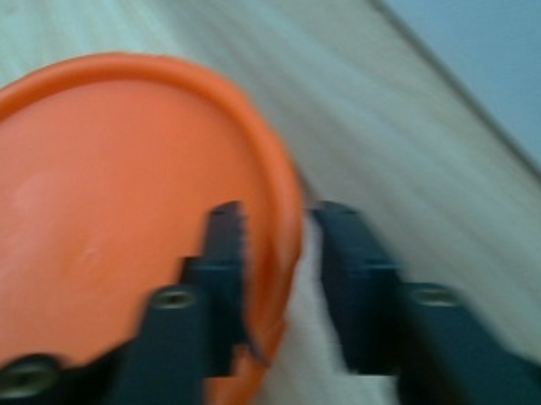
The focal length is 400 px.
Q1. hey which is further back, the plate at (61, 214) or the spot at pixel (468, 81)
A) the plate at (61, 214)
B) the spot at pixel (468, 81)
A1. B

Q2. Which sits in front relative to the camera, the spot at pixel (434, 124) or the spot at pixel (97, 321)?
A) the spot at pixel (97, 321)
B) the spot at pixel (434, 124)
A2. A

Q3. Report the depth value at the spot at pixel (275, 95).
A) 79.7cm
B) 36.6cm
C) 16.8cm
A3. C

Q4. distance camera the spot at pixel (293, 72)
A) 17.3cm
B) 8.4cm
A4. A

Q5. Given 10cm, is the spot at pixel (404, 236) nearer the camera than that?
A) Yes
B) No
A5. B

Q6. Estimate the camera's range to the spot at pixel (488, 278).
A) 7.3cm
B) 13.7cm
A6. B

